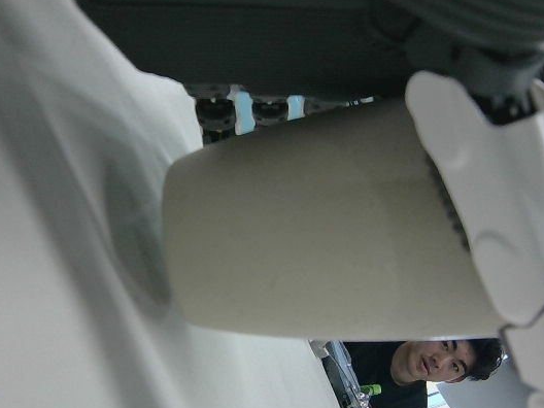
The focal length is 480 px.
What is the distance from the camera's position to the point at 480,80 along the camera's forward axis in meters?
0.069

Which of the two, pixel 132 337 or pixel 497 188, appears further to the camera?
pixel 132 337

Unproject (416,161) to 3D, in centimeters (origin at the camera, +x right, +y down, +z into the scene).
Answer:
(3.0, -0.9, 10.0)

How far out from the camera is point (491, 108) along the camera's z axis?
0.071 m

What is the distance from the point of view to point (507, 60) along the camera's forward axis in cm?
6.6

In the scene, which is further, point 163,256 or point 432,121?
point 163,256

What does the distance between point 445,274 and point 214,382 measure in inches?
3.95

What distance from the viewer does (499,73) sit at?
0.221 ft

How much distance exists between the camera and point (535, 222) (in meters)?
0.071

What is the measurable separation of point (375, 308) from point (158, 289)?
0.074 metres

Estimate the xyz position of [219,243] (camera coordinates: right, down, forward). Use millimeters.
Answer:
(-13, 10, 117)

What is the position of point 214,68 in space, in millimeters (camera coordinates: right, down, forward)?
(-11, -26, 93)

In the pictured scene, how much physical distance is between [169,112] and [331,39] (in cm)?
20.6

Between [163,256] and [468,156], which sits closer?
[468,156]

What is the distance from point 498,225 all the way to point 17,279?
0.275ft

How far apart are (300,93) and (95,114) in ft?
0.281

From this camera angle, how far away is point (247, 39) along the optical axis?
8.4 cm

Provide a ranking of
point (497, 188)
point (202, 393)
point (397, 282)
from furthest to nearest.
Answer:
point (202, 393) > point (397, 282) > point (497, 188)

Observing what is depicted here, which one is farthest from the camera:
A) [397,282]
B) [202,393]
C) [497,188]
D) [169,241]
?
[202,393]

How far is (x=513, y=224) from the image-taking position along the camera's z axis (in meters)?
0.073

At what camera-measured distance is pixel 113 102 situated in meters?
0.182

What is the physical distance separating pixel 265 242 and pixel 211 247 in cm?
1.5

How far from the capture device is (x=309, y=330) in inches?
4.58
